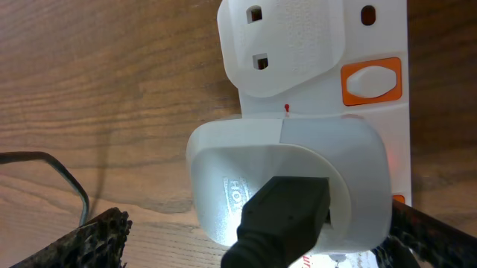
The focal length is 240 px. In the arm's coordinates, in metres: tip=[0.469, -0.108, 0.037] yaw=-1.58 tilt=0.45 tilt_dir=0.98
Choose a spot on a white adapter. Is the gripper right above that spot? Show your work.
White adapter: pixel (315, 51)
Going straight down, the gripper lands at: (235, 221)
Error right in the picture ≈ 0.025 m
Error up in the picture ≈ 0.065 m
Picture right, in the arm's axes = (cos(yaw), sin(yaw)) = (cos(-1.58), sin(-1.58)) = (-0.009, -1.000)
Picture up, in the arm's axes = (-sin(yaw), cos(yaw)) = (1.000, -0.009)
Move = error right * picture right + error up * picture up = 0.025 * (-0.009, -1.000) + 0.065 * (1.000, -0.009) = (0.065, -0.026) m
New position = tip + move = (0.469, -0.108) + (0.065, -0.026) = (0.534, -0.134) m
Distance to move = sqrt(0.065^2 + (-0.026)^2) = 0.070 m
Lined up (within 0.02 m)? 0.070 >= 0.02, so no
